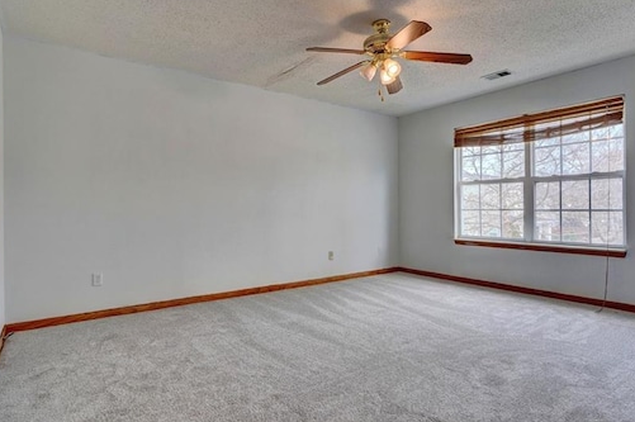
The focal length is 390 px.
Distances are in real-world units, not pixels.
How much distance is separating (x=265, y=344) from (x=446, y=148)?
12.3 feet

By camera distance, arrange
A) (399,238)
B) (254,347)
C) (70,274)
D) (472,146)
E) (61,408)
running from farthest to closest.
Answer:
(399,238)
(472,146)
(70,274)
(254,347)
(61,408)

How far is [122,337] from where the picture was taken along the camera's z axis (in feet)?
10.0

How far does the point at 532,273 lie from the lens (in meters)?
4.48

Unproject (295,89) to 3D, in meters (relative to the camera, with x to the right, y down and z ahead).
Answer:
(-0.26, -1.45, 4.66)

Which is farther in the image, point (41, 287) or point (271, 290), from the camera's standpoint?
point (271, 290)

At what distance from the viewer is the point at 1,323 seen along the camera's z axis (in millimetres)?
2952

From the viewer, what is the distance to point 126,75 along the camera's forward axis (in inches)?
147

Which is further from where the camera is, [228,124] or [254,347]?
[228,124]

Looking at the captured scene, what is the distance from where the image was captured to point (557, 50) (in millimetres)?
3505

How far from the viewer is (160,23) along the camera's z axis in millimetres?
2969

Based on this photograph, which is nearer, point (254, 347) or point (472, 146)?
point (254, 347)

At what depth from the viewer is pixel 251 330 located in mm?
3255

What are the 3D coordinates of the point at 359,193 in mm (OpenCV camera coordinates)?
(600, -255, 5614)

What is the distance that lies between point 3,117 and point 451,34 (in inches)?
143

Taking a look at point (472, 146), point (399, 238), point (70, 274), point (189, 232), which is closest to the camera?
point (70, 274)

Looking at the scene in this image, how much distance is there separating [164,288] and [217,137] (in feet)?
5.52

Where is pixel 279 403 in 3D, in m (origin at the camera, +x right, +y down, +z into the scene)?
(-0.20, 1.00, 2.06)

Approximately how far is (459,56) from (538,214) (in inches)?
104

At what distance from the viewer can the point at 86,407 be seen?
202 centimetres

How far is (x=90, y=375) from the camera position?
7.81ft

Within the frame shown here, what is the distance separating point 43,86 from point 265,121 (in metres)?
2.18

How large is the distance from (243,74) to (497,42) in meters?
2.43
